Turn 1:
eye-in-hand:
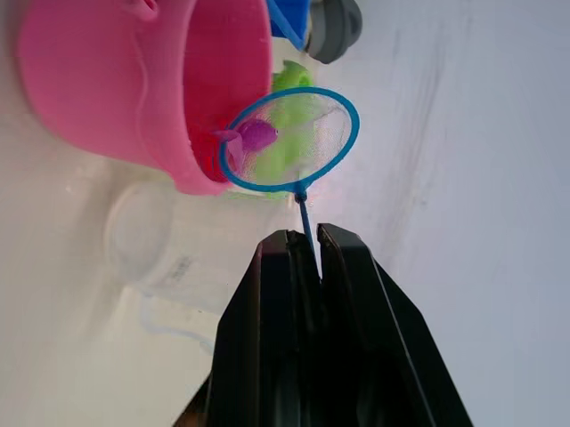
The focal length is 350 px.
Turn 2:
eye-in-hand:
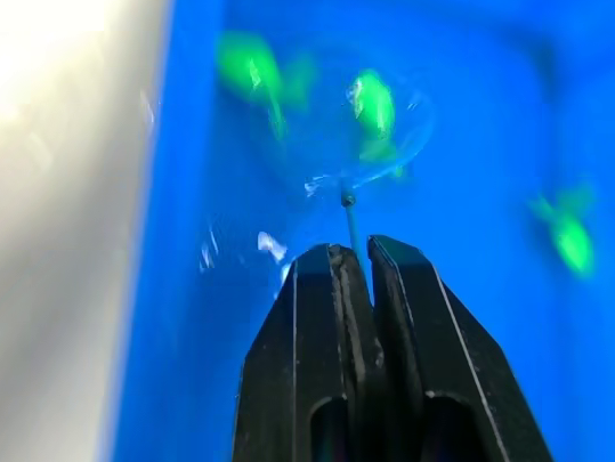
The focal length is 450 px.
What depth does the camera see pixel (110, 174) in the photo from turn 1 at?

0.221 metres.

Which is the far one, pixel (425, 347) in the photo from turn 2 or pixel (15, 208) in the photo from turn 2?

Pixel (15, 208) in the photo from turn 2.

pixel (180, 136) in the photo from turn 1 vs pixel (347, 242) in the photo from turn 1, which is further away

Pixel (180, 136) in the photo from turn 1.

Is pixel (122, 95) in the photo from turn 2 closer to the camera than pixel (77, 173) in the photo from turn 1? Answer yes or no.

Yes.

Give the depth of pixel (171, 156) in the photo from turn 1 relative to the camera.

0.155 metres.

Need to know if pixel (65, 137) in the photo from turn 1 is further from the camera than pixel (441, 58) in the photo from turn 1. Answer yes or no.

No.

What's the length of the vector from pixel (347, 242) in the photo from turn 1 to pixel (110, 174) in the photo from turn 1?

0.194 metres.

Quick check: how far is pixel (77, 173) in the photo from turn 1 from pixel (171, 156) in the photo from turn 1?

0.079 metres.

